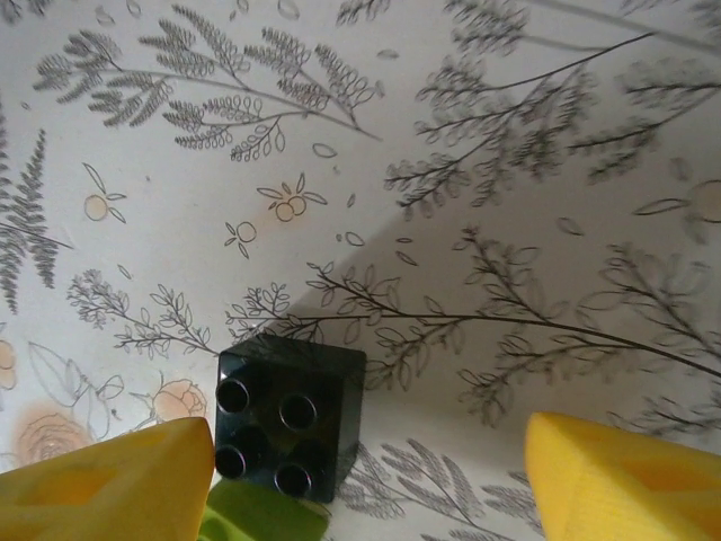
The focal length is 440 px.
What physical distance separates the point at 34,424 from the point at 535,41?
191mm

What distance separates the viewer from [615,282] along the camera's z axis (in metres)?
0.096

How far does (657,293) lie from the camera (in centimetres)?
9.4

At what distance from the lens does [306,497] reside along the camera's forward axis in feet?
0.330

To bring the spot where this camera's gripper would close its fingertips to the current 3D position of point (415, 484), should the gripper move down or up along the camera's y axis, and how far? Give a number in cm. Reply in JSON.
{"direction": "down", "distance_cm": 2.0}

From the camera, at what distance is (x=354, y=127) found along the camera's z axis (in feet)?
0.356

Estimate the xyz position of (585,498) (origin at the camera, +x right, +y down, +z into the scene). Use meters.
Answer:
(0.036, 0.037, 0.070)

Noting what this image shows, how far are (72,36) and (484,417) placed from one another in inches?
6.23

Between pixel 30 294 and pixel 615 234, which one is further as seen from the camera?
pixel 30 294

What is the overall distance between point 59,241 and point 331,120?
9.8 cm

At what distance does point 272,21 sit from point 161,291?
0.264 feet

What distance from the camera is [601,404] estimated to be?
99mm

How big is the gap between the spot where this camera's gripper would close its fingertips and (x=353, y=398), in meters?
0.013

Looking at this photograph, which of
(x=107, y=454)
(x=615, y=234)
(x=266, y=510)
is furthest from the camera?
(x=266, y=510)

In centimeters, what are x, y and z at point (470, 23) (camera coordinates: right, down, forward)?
(2.4, -5.6, 9.9)

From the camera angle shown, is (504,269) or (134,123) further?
(134,123)

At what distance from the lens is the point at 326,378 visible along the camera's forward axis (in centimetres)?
9.7

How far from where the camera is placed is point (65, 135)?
133 mm

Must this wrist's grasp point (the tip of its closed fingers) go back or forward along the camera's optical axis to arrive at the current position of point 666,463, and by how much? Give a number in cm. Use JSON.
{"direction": "back", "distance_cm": 2.3}

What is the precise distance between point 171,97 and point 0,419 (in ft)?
0.425

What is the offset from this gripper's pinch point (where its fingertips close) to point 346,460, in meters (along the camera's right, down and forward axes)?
(-0.005, 0.011, 0.013)

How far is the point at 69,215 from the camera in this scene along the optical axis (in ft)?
0.447

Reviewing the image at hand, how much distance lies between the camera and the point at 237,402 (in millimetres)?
101

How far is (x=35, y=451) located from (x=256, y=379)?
110 millimetres

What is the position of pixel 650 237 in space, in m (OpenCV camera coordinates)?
(0.061, -0.007, 0.093)

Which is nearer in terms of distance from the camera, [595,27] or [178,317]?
[595,27]

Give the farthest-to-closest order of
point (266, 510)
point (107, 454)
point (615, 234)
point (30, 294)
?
point (30, 294)
point (266, 510)
point (615, 234)
point (107, 454)
